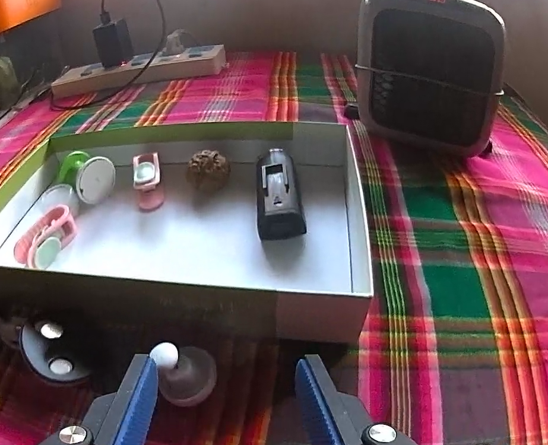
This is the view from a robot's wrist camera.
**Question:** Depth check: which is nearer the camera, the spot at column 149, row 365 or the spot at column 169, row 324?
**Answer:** The spot at column 149, row 365, by the look of it.

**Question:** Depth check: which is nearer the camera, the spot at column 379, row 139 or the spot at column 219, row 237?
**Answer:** The spot at column 219, row 237, by the look of it.

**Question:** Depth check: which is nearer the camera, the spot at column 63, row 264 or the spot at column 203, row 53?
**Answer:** The spot at column 63, row 264, by the look of it.

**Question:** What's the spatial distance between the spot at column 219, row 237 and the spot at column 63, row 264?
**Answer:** Close to 10.0 centimetres.

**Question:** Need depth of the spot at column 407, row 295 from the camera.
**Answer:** Approximately 17.9 centimetres.

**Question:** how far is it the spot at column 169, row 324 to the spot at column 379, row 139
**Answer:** Roughly 23.2 centimetres.

